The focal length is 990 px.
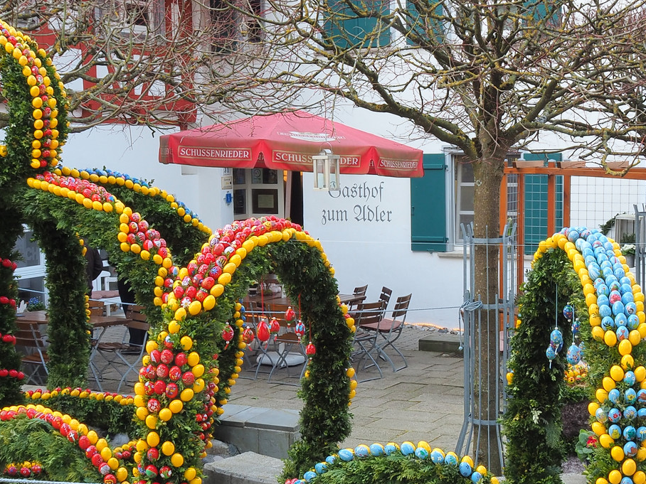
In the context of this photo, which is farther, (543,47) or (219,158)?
(219,158)

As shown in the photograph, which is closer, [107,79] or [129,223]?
[129,223]

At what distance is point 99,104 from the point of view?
10.3 m

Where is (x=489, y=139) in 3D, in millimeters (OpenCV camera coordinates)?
(1169, -723, 6875)

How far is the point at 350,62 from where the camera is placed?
6.64 m

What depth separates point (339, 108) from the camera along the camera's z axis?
13693mm

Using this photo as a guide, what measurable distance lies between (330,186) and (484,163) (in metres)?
3.50

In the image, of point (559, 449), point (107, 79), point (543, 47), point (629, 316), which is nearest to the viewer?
point (629, 316)

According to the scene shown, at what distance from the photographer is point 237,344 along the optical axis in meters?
6.50

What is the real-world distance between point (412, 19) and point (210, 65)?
279 cm

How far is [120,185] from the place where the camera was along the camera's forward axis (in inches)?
255

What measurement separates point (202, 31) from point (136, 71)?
1.08 m

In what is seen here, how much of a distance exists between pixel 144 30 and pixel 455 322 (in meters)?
5.64

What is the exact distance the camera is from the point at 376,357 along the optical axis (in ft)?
36.5

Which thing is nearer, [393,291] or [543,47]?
[543,47]

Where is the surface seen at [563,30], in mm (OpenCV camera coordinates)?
(1588, -1407, 6422)

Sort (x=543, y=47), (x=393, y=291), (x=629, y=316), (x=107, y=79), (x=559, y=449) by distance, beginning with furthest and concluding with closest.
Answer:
(x=393, y=291)
(x=107, y=79)
(x=543, y=47)
(x=559, y=449)
(x=629, y=316)

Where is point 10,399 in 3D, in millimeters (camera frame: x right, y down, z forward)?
(-2147, 1096, 7119)

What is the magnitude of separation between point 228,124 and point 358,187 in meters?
3.72

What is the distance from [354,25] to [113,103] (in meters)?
4.15

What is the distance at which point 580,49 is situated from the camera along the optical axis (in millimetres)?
6476

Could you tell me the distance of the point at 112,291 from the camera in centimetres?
1220

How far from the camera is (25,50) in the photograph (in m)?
6.03
